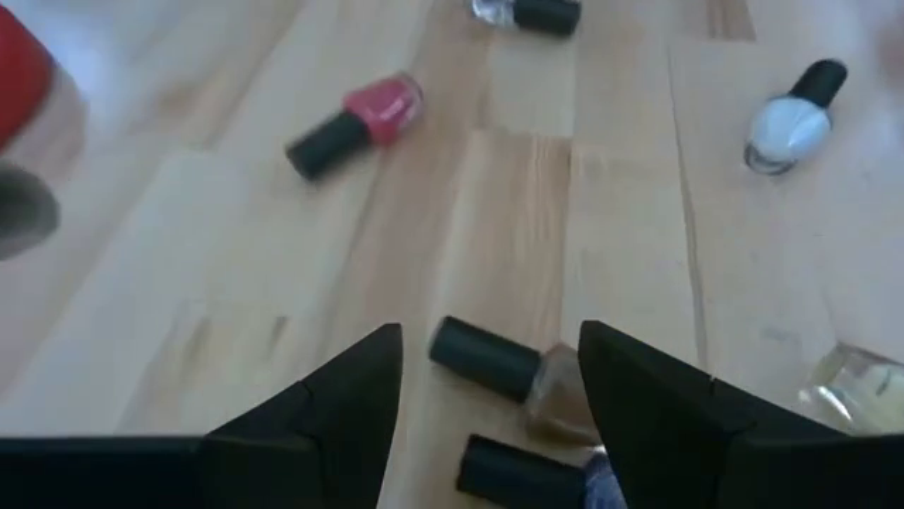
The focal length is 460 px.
Q: Is the pale gold nail polish bottle at 512,371 inside 6 centimetres of the manipulator's finger tips?
A: yes
